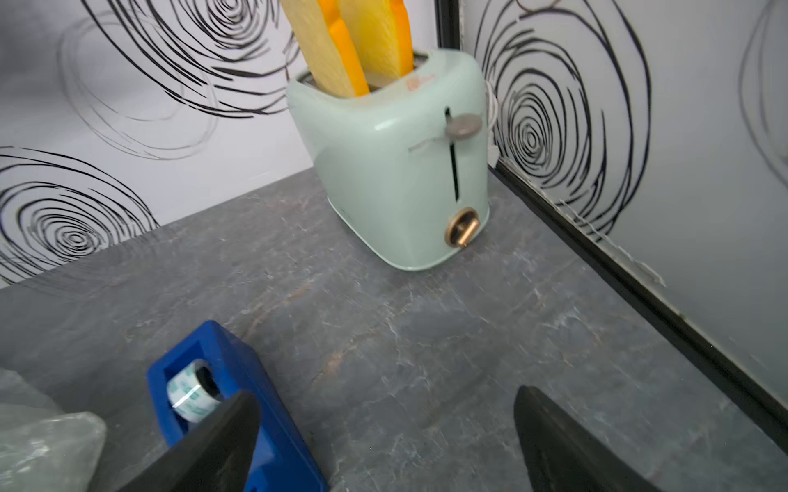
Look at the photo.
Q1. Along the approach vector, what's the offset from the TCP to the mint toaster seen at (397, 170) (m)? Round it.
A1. Depth-wise, along the approach, the mint toaster seen at (397, 170) lies in front of the fingers by 0.14 m.

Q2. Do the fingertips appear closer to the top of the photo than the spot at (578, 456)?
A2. Yes.

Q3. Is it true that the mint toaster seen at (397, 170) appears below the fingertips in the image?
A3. No.

